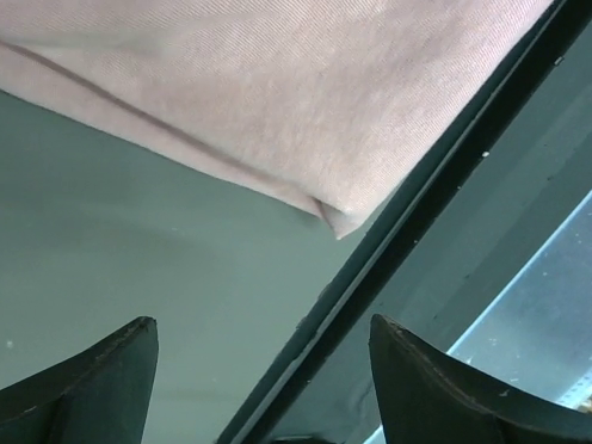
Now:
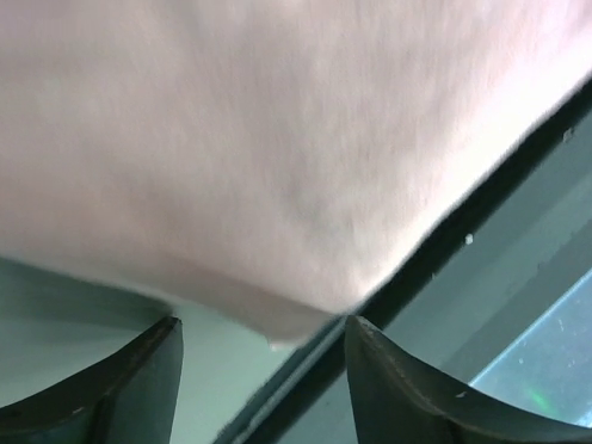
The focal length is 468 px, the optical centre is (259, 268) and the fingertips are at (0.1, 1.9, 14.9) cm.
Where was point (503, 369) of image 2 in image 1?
[528, 281]
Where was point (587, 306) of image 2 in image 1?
out of view
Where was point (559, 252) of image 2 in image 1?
[565, 165]
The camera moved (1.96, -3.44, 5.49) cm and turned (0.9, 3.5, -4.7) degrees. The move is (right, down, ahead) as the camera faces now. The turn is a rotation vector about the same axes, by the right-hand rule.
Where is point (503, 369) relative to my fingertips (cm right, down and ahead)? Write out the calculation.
In image 1: (528, 281)
Lens distortion: small
With the camera's turn undone = (528, 281) rotated by (-0.9, -3.5, 4.7) degrees = (489, 308)
Disparity in y = 308 - 369 = -61 px
Pixels from centre = 308 - 268 = 40 px
Depth = (focal length * move down - pixels from centre * move ahead) / disparity = (468 * (-3.44) - 40 * 5.49) / (-61) = (-1609.92 - 219.6) / (-61) = -1829.52 / (-61) = 30.0 cm
Right of the camera ≈ 15.8 cm
Down from the camera ≈ 6.6 cm
Offset = (right, down, depth) - fingertips = (15.8, 6.6, 30.0) - (0.1, 1.9, 14.9) = (15.7, 4.7, 15.1) cm
If I closed now, would that point be between the fingertips? no
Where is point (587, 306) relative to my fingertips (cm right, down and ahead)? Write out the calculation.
In image 1: out of view, so can't triangulate
Depth by eye ≈ 29.3 cm
Right of the camera ≈ 20.9 cm
Down from the camera ≈ 2.4 cm
Offset = (right, down, depth) - fingertips = (20.9, 2.4, 29.3) - (0.1, 1.9, 14.9) = (20.8, 0.5, 14.4) cm
If I closed now, would that point be between the fingertips? no
